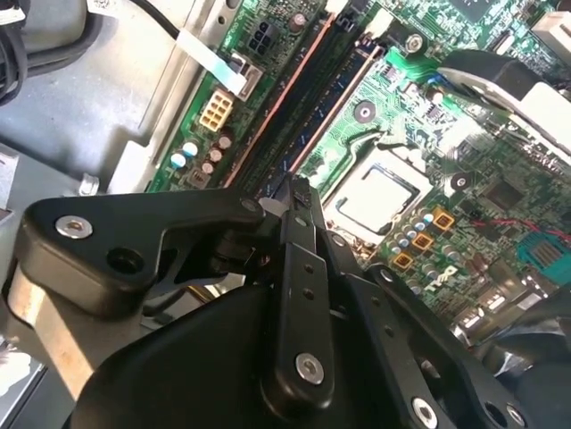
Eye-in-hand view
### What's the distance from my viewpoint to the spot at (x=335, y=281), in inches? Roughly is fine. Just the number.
4

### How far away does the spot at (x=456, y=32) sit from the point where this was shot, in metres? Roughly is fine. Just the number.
0.17

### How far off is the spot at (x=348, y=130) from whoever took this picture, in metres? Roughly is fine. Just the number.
0.19

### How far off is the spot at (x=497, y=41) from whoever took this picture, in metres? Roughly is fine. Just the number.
0.17

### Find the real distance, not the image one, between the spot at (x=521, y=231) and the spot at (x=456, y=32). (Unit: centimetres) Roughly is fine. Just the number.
14

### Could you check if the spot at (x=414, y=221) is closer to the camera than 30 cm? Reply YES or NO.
YES

